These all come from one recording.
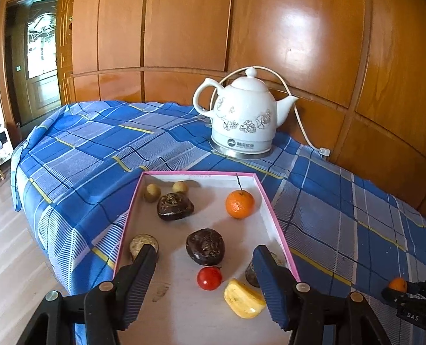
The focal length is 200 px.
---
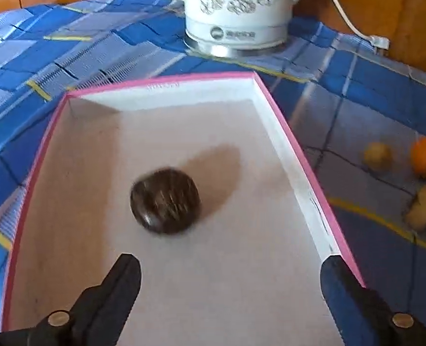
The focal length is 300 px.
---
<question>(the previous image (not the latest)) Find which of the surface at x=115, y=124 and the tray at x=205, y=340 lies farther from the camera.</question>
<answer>surface at x=115, y=124</answer>
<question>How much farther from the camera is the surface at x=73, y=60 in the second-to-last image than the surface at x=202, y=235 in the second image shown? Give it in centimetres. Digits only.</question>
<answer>71.0</answer>
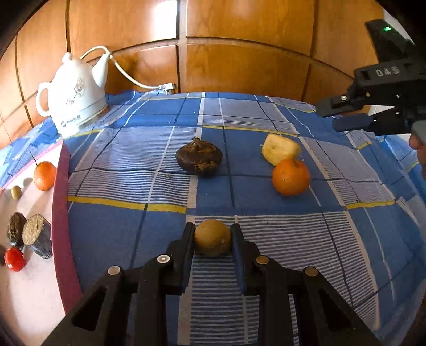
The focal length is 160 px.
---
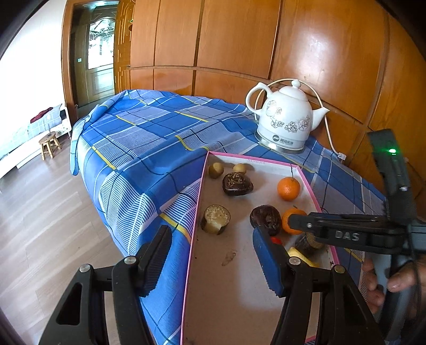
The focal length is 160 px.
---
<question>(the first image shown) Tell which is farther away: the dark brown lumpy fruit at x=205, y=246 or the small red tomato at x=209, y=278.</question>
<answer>dark brown lumpy fruit</answer>
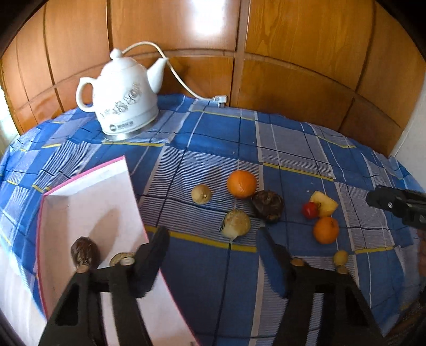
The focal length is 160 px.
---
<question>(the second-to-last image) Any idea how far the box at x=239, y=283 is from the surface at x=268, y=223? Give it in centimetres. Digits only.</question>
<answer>8.4</answer>
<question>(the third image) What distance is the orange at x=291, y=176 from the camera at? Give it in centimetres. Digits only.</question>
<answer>13.7</answer>
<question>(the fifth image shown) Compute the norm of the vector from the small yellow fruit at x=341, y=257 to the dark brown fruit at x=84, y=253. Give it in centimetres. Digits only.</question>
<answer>32.9</answer>
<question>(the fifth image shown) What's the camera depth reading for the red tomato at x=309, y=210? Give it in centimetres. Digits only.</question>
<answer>20.6</answer>
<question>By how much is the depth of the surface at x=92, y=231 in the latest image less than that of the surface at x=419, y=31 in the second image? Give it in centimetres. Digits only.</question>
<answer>20.4</answer>
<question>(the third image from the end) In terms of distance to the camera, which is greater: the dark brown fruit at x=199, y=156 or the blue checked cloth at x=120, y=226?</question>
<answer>dark brown fruit</answer>
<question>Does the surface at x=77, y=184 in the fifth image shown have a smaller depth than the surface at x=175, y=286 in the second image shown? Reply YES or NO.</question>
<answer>NO</answer>
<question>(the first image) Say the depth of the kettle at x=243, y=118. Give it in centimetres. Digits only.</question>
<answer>38.3</answer>
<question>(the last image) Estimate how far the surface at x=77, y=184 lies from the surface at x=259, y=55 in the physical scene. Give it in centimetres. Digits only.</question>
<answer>49.5</answer>
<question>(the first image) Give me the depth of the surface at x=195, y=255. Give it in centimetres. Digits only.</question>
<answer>19.7</answer>
